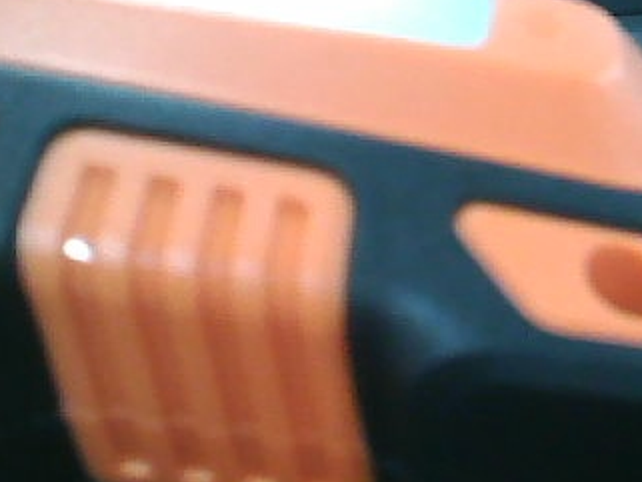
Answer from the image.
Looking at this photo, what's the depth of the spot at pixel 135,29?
Roughly 7.3 centimeters.
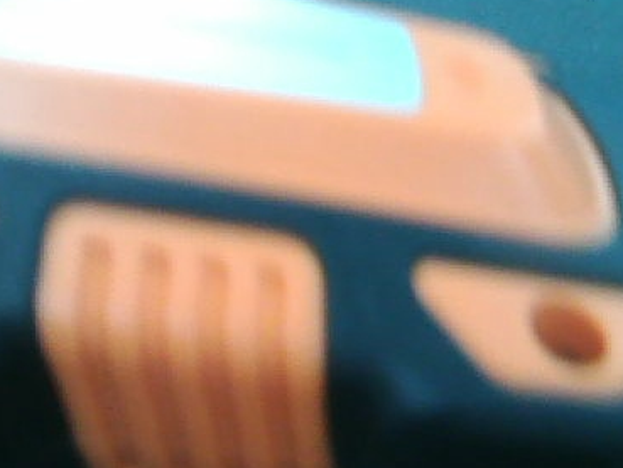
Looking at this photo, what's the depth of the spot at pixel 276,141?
Roughly 5.6 centimeters.
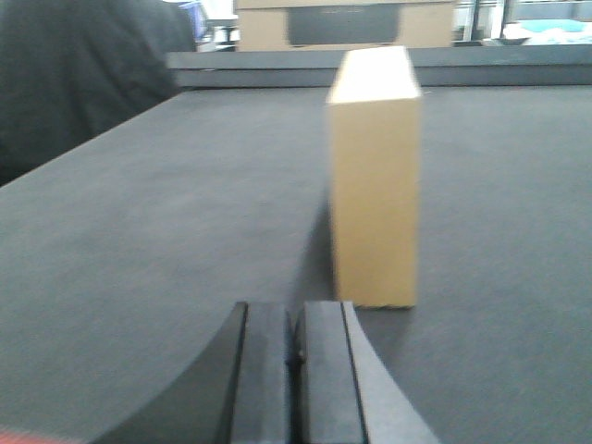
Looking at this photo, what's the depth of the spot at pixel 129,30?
Roughly 117.5 centimeters.
